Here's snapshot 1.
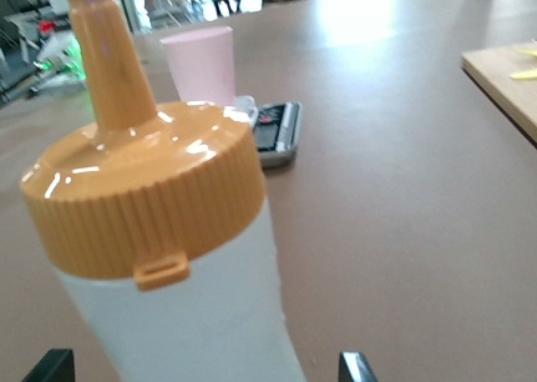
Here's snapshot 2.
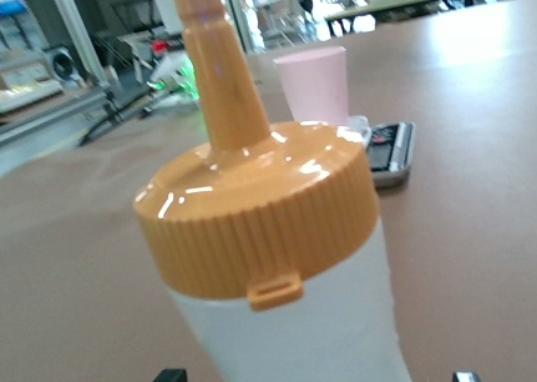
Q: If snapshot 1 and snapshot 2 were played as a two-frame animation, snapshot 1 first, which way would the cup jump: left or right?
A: Right.
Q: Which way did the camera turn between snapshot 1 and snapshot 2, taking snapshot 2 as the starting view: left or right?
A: Right.
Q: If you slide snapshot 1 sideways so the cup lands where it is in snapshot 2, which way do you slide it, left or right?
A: Right.
